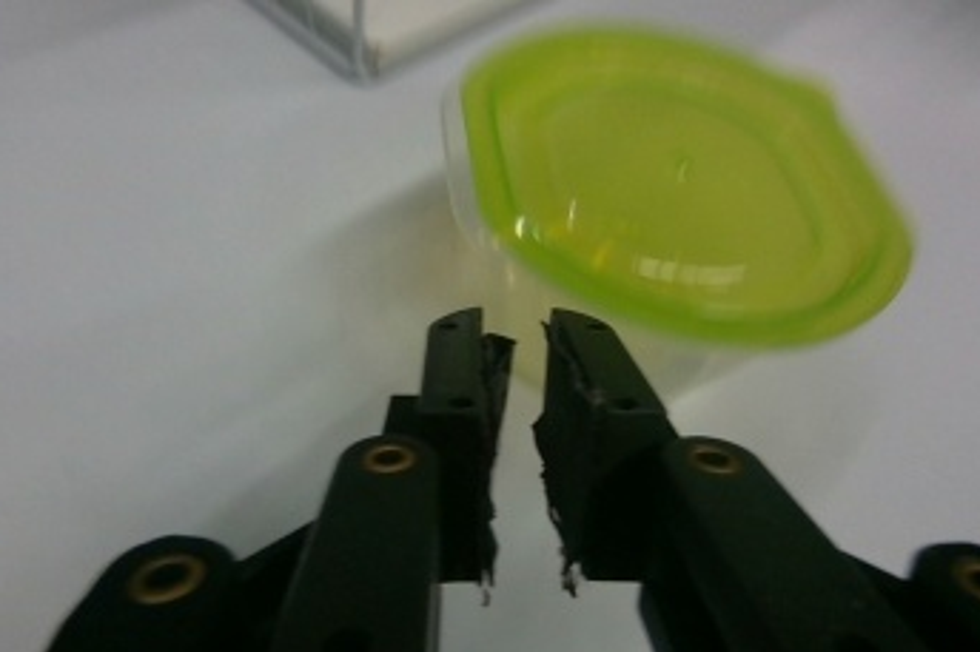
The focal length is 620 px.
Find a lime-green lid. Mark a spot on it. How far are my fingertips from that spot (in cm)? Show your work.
Where the fingertips would meet: at (511, 383), depth ≈ 11.4 cm
Lime-green lid: at (679, 192), depth ≈ 14.1 cm
Forward = object depth − fingertip depth = 14.1 − 11.4 = 2.7 cm
Right of the fingertips ≈ 4.1 cm
Down from the fingertips ≈ -4.2 cm
Straight-line distance = √(forward² + right² + down²) = √(2.7² + 4.1² + (-4.2)²) = 6.5 cm
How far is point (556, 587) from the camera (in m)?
0.148
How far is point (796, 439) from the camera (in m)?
0.179
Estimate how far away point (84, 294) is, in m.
0.172
